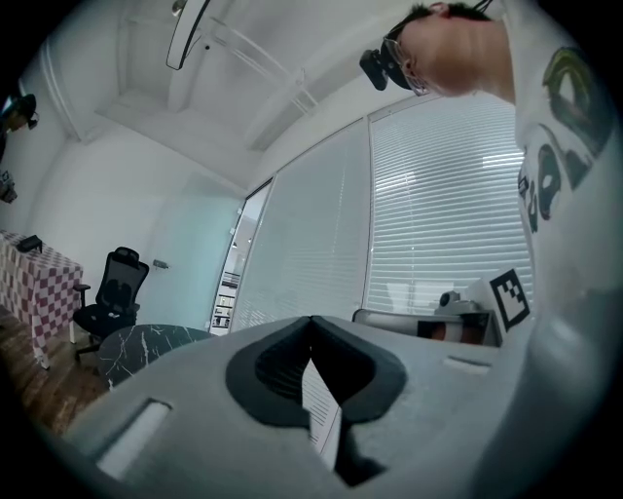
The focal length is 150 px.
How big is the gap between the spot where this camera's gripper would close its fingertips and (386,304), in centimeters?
45.0

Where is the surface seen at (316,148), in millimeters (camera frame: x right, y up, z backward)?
(52, 872, -1174)

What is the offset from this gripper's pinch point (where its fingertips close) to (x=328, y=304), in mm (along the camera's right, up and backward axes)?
(67, -197, -493)

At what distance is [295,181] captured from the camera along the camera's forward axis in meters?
1.209

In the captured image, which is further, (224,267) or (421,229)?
(224,267)

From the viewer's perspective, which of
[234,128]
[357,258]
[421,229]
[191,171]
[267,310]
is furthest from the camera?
[234,128]

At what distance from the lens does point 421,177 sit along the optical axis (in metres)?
0.495

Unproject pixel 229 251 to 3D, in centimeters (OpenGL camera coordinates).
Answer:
(-123.2, -8.7, -205.4)

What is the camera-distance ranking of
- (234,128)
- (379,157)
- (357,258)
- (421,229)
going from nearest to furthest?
(421,229), (357,258), (379,157), (234,128)

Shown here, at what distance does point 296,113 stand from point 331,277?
2.682m

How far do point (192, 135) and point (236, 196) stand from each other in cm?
128.4

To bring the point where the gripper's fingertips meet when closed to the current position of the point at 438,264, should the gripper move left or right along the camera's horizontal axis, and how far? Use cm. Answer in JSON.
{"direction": "right", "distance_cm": 39.7}

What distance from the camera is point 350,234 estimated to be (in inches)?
25.60

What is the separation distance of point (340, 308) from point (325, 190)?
67.9cm

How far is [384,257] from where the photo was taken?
20.31 inches

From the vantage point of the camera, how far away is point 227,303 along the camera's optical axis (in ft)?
7.033

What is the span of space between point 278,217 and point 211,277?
4.900 feet

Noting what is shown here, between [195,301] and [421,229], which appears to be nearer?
[421,229]

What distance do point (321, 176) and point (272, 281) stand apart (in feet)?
2.577

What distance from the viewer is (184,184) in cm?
158.0

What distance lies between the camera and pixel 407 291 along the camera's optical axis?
42.2 centimetres

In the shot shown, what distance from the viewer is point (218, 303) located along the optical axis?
1882 mm

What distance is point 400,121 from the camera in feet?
2.099

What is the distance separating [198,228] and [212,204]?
16.43 inches

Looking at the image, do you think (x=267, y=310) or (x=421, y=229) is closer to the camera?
(x=421, y=229)

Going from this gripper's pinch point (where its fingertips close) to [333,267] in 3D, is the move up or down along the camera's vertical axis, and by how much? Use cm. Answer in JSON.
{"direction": "down", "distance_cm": 4.3}

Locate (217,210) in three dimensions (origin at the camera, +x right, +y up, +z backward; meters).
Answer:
(-1.381, 0.535, -1.934)
